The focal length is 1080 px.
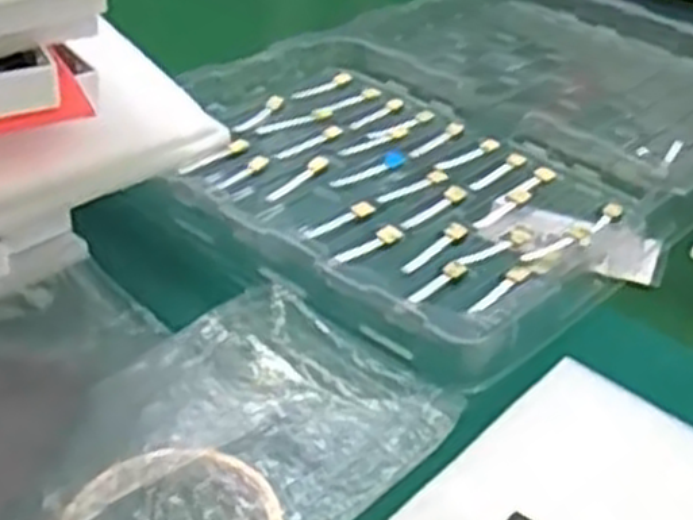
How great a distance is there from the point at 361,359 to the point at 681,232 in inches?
9.04

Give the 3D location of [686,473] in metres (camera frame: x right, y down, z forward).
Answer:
(0.149, 0.094, 0.466)

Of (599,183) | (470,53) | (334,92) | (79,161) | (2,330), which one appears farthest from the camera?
(470,53)

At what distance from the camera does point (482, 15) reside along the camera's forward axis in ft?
2.959

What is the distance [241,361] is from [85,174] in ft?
0.380

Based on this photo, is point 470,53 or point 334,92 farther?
point 470,53

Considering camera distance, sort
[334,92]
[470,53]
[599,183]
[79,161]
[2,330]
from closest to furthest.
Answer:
[79,161]
[2,330]
[599,183]
[334,92]
[470,53]

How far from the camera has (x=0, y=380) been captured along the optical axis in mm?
517

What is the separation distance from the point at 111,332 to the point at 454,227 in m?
0.206

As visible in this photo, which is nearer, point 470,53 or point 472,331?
point 472,331

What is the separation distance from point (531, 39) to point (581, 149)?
0.614ft

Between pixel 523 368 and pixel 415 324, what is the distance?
0.189 ft

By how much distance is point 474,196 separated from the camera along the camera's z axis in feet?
2.176

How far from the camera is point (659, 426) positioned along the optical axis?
495 millimetres

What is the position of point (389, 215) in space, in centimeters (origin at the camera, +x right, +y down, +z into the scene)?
(2.6, -2.6, 64.0)

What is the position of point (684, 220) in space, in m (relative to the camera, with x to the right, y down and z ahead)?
(0.203, -0.024, 0.637)

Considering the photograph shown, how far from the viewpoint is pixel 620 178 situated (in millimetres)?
689

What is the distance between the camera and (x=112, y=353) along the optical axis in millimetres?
534

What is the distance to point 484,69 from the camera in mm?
823

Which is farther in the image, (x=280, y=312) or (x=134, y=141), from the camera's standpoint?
(x=280, y=312)

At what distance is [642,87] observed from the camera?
2.677 ft

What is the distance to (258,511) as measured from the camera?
450 mm

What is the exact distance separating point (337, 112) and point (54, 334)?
0.908ft
